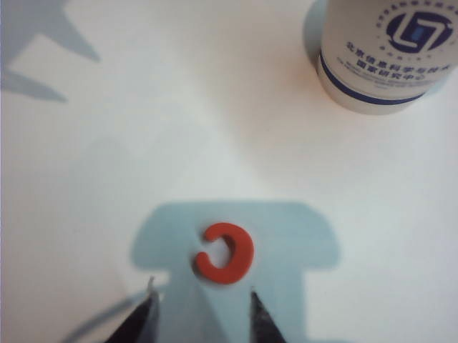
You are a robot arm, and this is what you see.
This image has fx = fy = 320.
Q1. Could you estimate how far the paper cup located at column 383, row 56 is from the camera? Reply in plain English.
A1. The paper cup located at column 383, row 56 lies at roughly 11.5 cm from the camera.

Q2. To grab the paper cup located at column 383, row 56, do I steer left or right? Reply in plain English.
A2. With the gripper as reference, the paper cup located at column 383, row 56 sits to the right.

Q3. Up-down offset from the TCP line to the paper cup located at column 383, row 56, per the wrist camera? Reply in plain English.
A3. According to the wrist camera, the paper cup located at column 383, row 56 sits relative to the claw's center line at 5.6 cm up.

